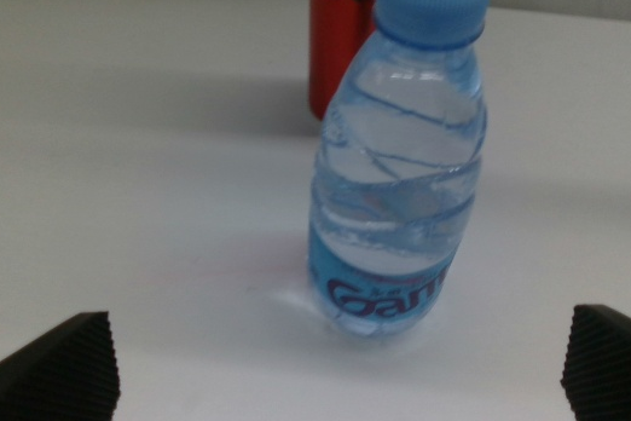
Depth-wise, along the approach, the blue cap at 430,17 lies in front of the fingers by 5 centimeters.
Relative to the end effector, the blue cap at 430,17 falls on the right.
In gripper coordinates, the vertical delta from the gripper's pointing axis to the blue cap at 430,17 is 7 centimeters up.
